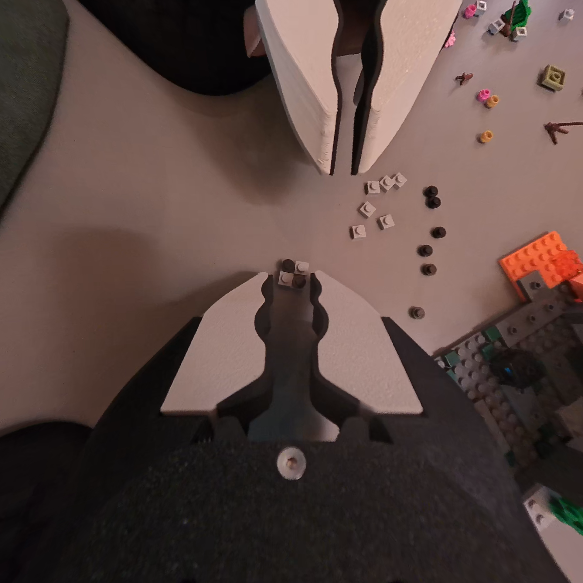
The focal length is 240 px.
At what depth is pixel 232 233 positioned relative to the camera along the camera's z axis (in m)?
0.151

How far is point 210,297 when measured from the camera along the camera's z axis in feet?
0.474

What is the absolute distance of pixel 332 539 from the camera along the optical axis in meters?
0.040

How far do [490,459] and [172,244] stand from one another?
16.1cm

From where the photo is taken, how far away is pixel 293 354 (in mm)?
145

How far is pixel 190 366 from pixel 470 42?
298 mm

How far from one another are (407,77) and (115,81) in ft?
0.589

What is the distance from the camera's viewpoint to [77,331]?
134mm

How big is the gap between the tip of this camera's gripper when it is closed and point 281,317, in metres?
0.025

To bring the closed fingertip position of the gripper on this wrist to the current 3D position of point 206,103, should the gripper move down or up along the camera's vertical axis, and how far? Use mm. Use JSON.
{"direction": "up", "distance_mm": 115}

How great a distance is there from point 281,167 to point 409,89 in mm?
90

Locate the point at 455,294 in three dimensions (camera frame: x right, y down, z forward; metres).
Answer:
(0.108, 0.002, 0.161)

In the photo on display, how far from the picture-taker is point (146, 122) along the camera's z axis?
0.155 meters

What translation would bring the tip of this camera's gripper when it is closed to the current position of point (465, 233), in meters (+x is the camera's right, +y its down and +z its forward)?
(0.119, -0.031, 0.024)

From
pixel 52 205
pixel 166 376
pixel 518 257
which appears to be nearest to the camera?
pixel 166 376

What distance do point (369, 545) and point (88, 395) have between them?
15.2 cm

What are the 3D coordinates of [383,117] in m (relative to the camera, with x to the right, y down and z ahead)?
(0.032, -0.061, 0.085)

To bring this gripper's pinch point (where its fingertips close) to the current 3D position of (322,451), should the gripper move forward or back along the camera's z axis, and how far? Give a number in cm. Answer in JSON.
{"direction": "back", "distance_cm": 9.3}

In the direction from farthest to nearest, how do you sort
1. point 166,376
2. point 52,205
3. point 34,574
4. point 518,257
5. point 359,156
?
1. point 518,257
2. point 52,205
3. point 359,156
4. point 166,376
5. point 34,574

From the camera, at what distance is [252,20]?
0.095 metres

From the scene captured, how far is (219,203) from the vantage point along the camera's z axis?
0.153 metres

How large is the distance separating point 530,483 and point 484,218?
0.162 m

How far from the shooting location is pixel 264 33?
3.20 inches

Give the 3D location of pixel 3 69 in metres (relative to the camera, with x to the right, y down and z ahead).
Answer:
(-0.144, -0.111, 0.123)

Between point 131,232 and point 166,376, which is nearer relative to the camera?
point 166,376

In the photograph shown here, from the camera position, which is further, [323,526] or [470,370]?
[470,370]

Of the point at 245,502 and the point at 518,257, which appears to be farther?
the point at 518,257
